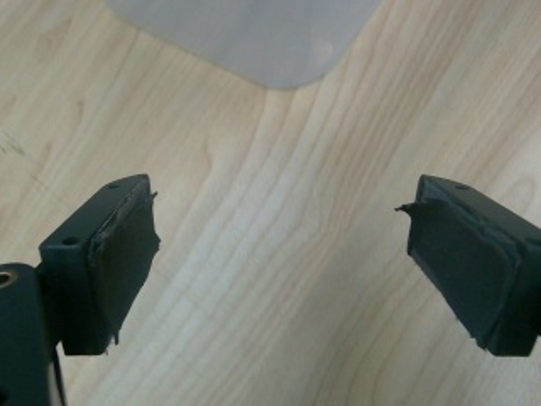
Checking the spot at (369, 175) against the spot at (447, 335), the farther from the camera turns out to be the spot at (369, 175).
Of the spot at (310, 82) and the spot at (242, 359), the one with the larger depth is the spot at (310, 82).
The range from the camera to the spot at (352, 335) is 0.142 meters.
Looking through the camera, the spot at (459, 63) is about 0.164 meters away.
